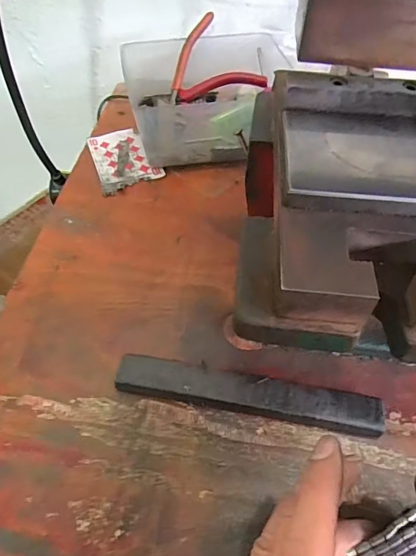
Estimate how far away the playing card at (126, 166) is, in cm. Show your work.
Opposite edges: (101, 191), (164, 170)
Real size ~ 6.3 cm
Apparent size = sqrt((164 - 101)**2 + (191 - 170)**2) = 66 px
Focal length ~ 430 px
Depth = focal length * real size / apparent size = 430 * 6.3 / 66 = 41.0 cm
